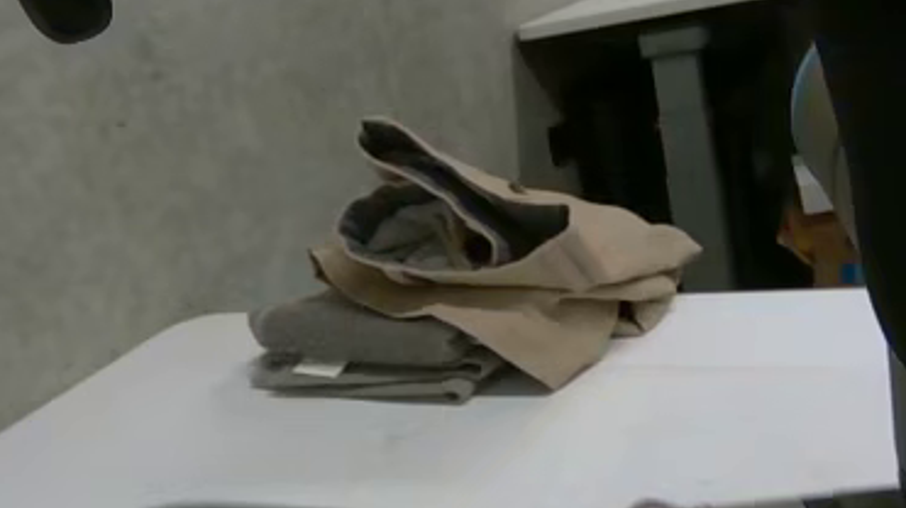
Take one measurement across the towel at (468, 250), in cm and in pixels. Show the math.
True size ≈ 23.2 cm
Endpoints: (352, 205), (654, 324)
Size in the image = √((654 - 352)² + (324 - 205)²) = 325 px
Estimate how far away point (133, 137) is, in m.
0.950
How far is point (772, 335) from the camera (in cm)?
63.7
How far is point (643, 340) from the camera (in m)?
0.671
